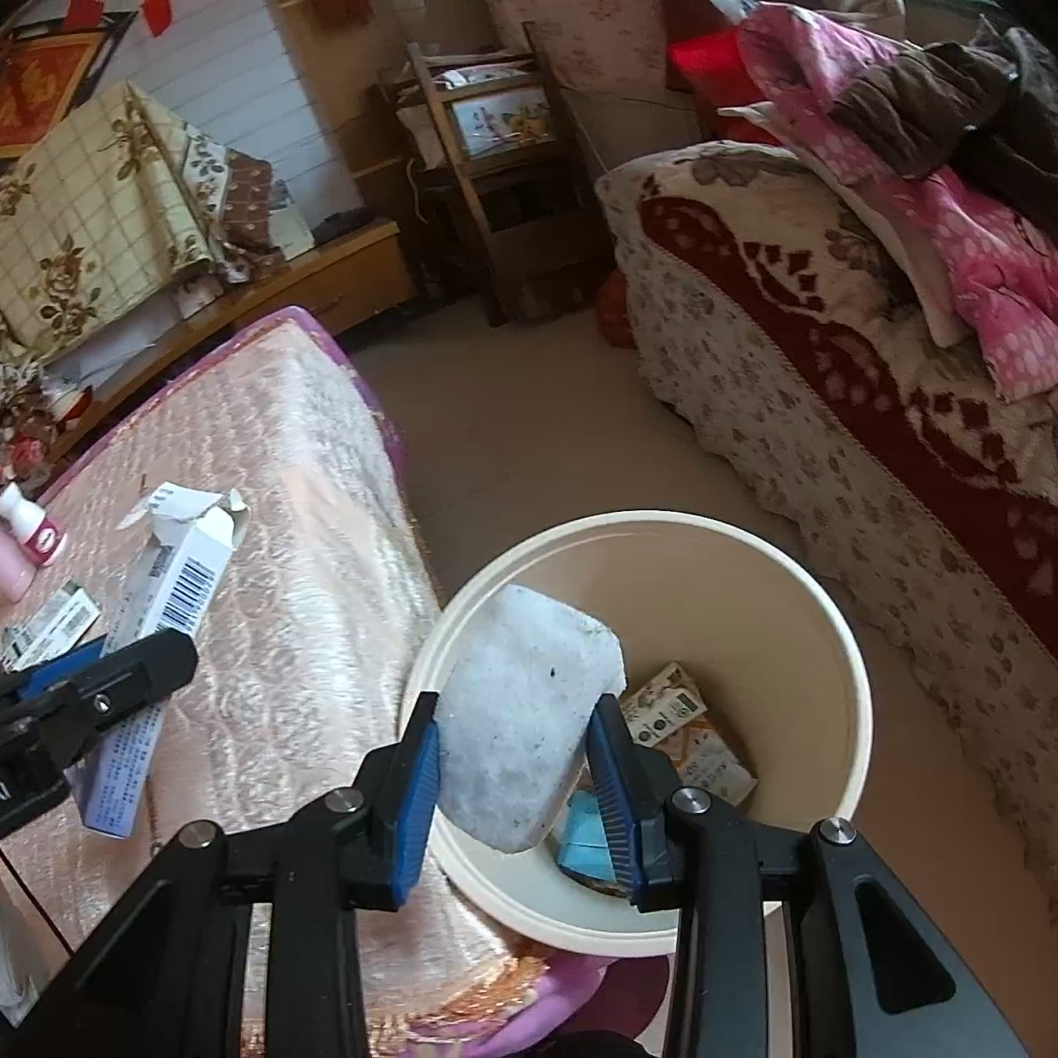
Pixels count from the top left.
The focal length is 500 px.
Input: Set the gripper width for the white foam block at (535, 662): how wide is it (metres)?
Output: It's about 0.033 metres across.
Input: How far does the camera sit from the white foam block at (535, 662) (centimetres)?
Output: It's roughly 10.6 centimetres from the lens.
